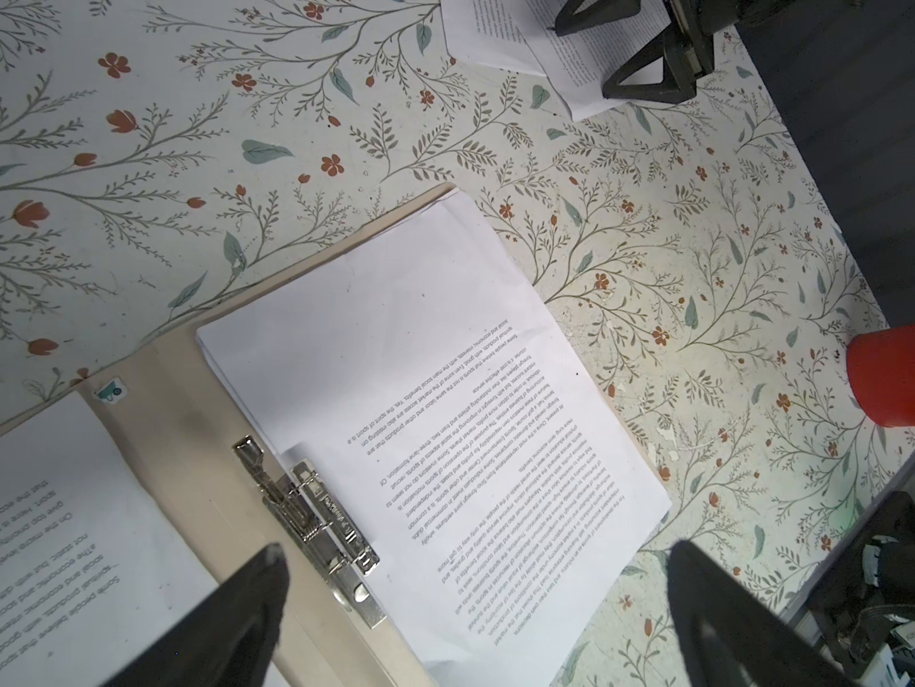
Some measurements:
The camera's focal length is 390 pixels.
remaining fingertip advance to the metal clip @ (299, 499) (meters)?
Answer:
0.103
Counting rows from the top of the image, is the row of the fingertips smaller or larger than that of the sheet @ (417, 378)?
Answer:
larger
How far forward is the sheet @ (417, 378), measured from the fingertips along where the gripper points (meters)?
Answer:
0.172
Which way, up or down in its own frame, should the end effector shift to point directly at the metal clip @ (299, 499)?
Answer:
down
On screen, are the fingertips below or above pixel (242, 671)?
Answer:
above
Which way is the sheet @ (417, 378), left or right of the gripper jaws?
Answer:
left
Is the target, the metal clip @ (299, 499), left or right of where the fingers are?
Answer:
left
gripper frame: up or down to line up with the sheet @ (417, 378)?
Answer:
down
